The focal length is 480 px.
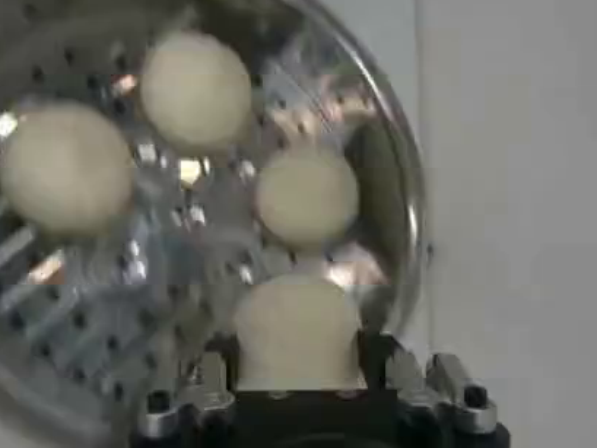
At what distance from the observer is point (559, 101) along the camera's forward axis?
46.2 cm

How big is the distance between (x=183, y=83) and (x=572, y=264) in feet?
1.197

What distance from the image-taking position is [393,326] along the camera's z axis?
286mm

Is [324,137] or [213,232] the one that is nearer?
[213,232]

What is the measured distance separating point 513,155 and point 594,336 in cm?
19.5

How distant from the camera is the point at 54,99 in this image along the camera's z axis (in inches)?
11.77

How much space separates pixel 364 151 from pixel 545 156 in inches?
8.87

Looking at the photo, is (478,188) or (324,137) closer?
(324,137)

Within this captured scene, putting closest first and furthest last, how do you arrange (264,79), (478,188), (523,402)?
(264,79), (523,402), (478,188)

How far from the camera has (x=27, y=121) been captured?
0.258 m

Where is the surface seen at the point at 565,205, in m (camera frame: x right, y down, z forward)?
(0.244, -0.017, 0.445)

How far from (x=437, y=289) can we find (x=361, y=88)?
0.324m

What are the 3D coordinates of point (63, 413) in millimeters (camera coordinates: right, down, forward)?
(-124, 100, 243)

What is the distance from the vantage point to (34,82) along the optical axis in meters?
0.296

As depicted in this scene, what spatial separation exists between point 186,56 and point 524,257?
0.371m

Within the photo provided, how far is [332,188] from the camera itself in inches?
12.66

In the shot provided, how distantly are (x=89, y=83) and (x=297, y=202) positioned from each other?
0.159 metres

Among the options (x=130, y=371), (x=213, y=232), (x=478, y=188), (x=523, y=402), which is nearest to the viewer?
(x=130, y=371)

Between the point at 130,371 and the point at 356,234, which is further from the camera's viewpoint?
the point at 356,234

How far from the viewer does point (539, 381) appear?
1.446 feet

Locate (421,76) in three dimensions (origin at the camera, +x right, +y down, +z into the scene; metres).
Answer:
(0.164, -0.198, 0.651)

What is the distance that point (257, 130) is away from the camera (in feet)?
1.150

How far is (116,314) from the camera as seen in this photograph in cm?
28.4
